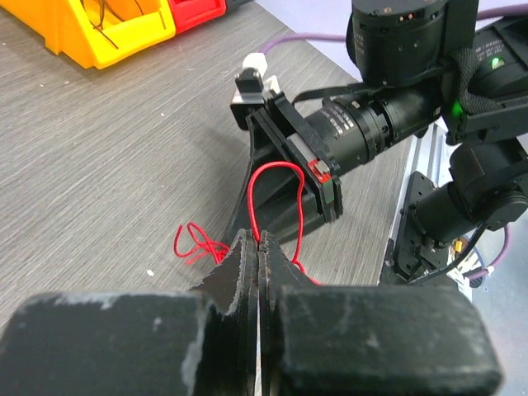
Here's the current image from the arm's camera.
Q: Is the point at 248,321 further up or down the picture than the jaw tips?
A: In the picture, the point at 248,321 appears further down.
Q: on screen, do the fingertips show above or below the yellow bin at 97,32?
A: In the photo, the fingertips are below the yellow bin at 97,32.
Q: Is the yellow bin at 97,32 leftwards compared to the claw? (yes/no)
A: Yes.
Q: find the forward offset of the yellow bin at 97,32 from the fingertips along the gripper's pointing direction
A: That'd be 22.1 cm.
